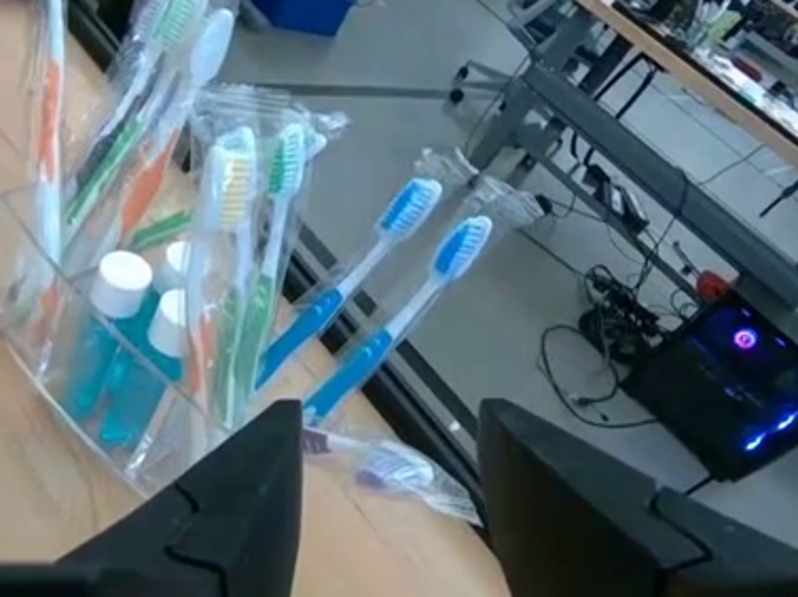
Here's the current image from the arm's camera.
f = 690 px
The gripper needs to line up with the toothbrush at [468, 240]; what side-to-side move does that take?
A) right by 0.047 m B) left by 0.047 m
A
How far should I advance the hand so its fingertips are level with the toothbrush at [468, 240]?
A) 0.566 m B) 0.170 m C) 1.033 m D) 0.310 m
B
